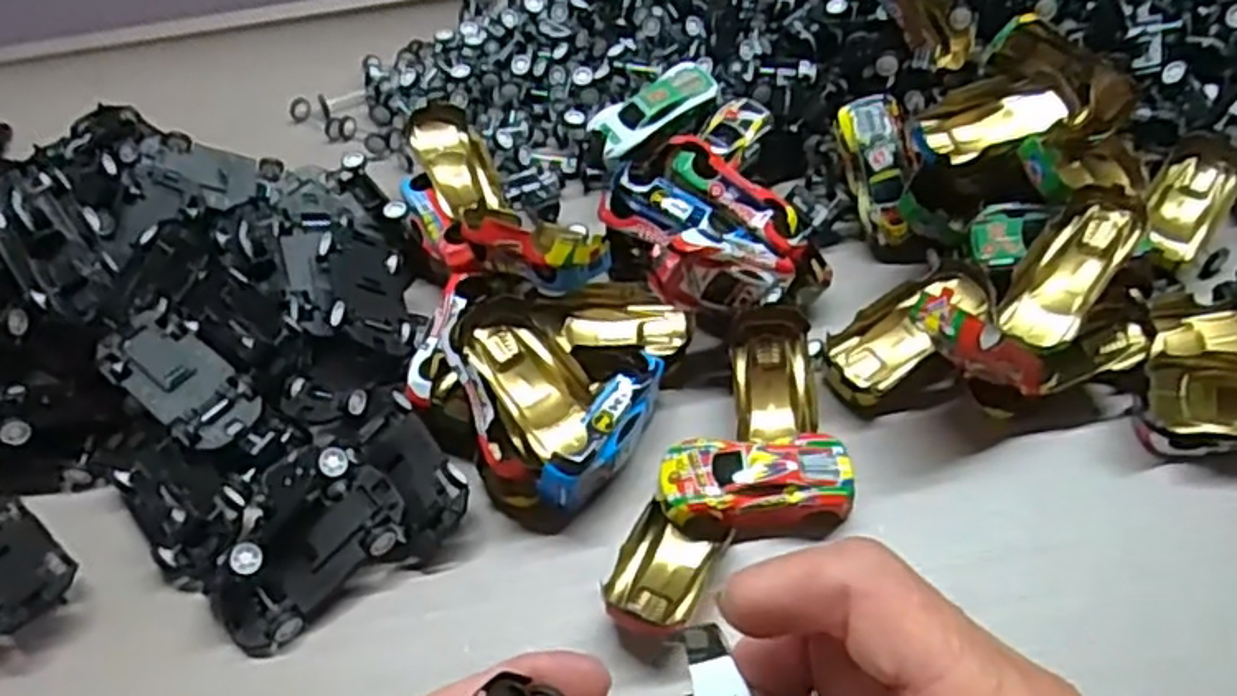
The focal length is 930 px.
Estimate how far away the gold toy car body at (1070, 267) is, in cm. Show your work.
Edge pixels: (1122, 191), (1021, 339)
True size ≈ 6.5 cm
Size in the image = √((1122 − 1021)² + (339 − 191)²) = 179 px
Depth = focal length × true size / size in the image = 930 × 6.5 / 179 = 33.8 cm
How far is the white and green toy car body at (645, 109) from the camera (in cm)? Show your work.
Edge pixels: (596, 150), (715, 78)
True size ≈ 6.3 cm
Size in the image = √((715 − 596)² + (150 − 78)²) = 139 px
Depth = focal length × true size / size in the image = 930 × 6.3 / 139 = 42.2 cm
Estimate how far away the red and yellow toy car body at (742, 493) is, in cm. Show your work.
Edge pixels: (654, 496), (855, 488)
True size ≈ 6.7 cm
Size in the image = √((855 − 654)² + (496 − 488)²) = 201 px
Depth = focal length × true size / size in the image = 930 × 6.7 / 201 = 31.0 cm
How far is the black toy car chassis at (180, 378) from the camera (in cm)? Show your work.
Edge pixels: (111, 333), (236, 439)
True size ≈ 5.8 cm
Size in the image = √((236 − 111)² + (439 − 333)²) = 164 px
Depth = focal length × true size / size in the image = 930 × 5.8 / 164 = 32.9 cm
